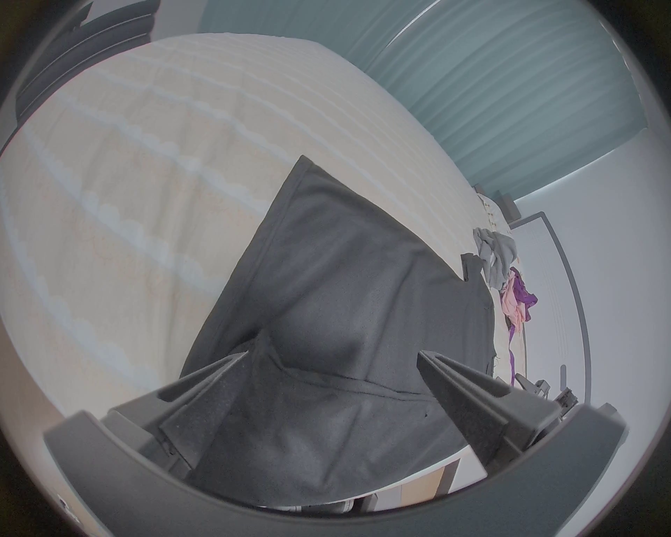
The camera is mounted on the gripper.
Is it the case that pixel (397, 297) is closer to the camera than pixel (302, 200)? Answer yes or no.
no
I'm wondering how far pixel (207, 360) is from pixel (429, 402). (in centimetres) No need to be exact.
roughly 25 cm
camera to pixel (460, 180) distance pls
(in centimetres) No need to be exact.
roughly 82 cm
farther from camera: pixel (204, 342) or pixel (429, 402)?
pixel (429, 402)
